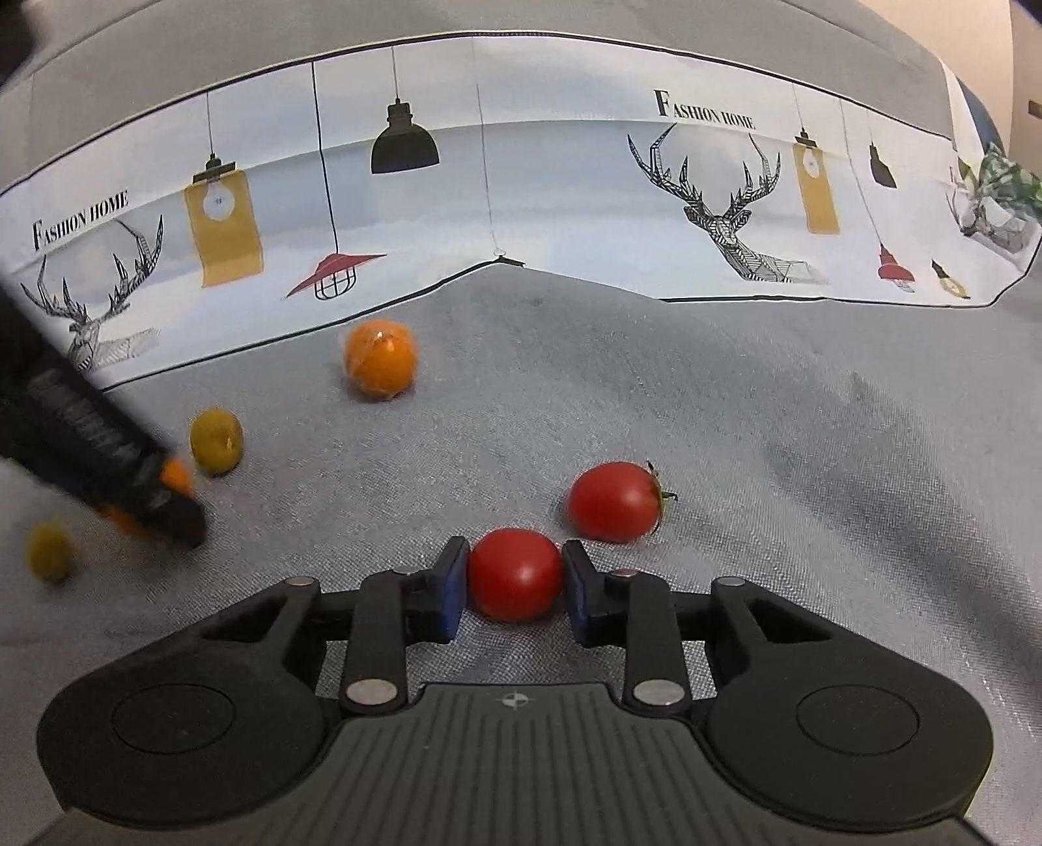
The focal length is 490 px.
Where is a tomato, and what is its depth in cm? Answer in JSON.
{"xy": [515, 571], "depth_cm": 12.0}
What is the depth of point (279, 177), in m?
0.323
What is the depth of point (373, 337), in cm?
21.5
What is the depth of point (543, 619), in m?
0.125
